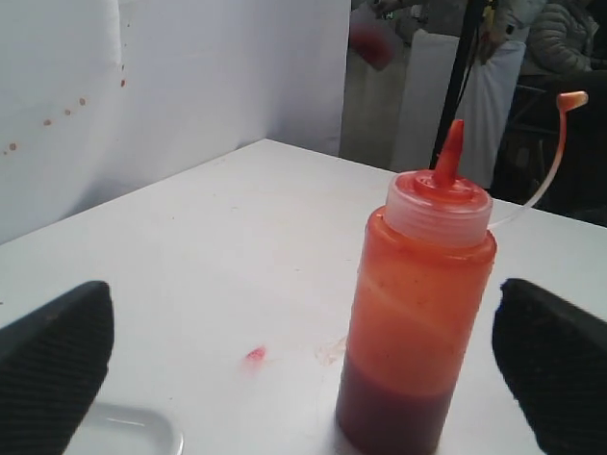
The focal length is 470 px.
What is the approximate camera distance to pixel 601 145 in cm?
224.0

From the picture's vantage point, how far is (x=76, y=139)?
0.540 m

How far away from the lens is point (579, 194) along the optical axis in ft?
7.767

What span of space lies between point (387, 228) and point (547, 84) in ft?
8.372

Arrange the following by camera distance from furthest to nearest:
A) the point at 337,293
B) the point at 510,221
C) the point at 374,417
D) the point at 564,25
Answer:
the point at 564,25 > the point at 510,221 > the point at 337,293 > the point at 374,417

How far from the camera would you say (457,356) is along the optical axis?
28.2cm

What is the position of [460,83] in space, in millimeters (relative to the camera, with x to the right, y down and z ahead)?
(466, -429, 1397)

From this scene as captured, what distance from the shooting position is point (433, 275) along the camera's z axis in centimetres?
24.5

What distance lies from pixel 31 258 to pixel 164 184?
212 mm

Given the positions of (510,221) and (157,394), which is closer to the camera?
(157,394)

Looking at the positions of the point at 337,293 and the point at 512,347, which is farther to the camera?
the point at 337,293

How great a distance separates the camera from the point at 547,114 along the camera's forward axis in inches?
94.50

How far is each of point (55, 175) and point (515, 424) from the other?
0.508 metres

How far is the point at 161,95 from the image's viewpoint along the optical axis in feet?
2.025

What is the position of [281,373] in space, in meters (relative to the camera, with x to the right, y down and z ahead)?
(-0.017, 0.112, 0.371)

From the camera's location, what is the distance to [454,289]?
0.249m

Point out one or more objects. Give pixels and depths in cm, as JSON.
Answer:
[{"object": "small red drop", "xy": [254, 356], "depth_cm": 38.4}, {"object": "bottle", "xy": [417, 313], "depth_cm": 25.7}]

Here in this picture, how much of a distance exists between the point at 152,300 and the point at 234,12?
44.0 centimetres
